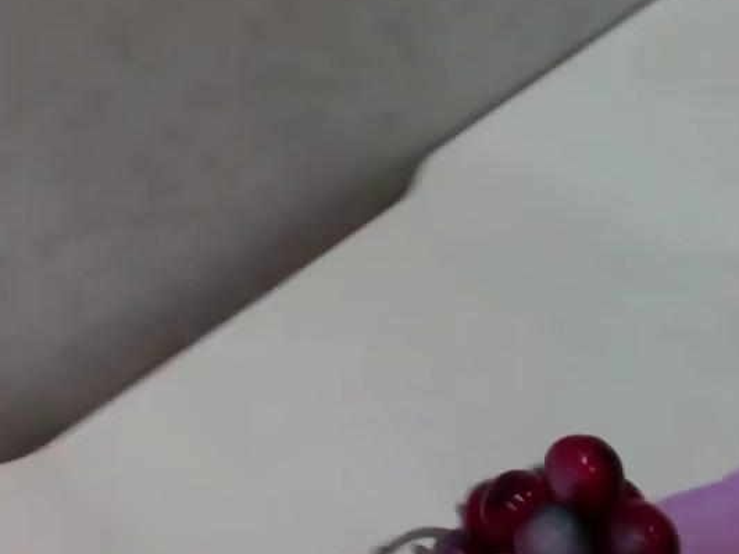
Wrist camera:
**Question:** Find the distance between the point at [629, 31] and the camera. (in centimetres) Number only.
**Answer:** 76.7

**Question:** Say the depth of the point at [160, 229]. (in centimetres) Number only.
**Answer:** 55.3

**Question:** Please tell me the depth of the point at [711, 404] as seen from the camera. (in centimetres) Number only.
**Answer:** 48.0

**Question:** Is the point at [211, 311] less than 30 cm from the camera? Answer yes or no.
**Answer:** No

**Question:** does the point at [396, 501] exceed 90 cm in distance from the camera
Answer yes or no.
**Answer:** No

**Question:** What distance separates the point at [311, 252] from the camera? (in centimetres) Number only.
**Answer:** 65.1

